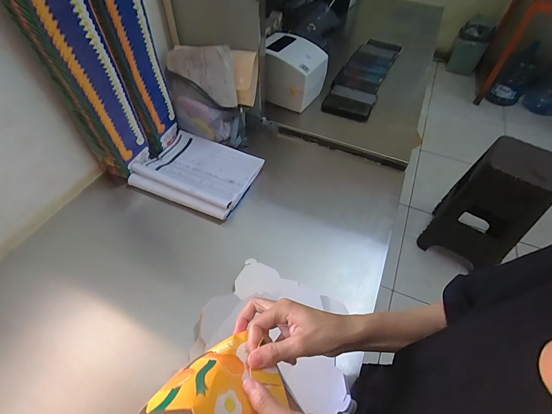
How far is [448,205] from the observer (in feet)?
4.788

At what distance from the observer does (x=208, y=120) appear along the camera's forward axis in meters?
0.875

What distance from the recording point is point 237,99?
34.24 inches

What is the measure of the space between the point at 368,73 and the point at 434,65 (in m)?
1.365

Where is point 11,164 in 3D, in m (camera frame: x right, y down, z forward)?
(-0.568, -0.091, 0.641)

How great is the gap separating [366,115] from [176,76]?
624 millimetres

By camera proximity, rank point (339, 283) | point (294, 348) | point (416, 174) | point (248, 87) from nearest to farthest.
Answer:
point (294, 348) → point (339, 283) → point (248, 87) → point (416, 174)

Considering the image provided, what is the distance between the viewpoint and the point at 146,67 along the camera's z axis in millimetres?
750

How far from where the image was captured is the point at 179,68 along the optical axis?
0.879m

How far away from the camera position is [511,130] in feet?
7.178

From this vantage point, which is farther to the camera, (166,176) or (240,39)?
(240,39)

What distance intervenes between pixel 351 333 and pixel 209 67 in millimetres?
783

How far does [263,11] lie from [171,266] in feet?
3.081

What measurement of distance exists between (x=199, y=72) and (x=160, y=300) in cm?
85.5

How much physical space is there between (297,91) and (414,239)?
1139 mm

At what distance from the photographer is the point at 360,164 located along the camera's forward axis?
0.952 metres

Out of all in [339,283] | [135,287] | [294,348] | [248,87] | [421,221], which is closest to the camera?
[294,348]

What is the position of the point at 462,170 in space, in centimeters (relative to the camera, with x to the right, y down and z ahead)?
(122.2, -23.8, 195.3)

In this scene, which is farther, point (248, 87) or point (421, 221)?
point (421, 221)

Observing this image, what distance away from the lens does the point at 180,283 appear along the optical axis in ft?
3.950

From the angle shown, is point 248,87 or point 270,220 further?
point 270,220

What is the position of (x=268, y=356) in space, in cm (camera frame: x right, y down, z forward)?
(-0.7, 15.1, 30.3)

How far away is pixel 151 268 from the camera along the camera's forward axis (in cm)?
115.7
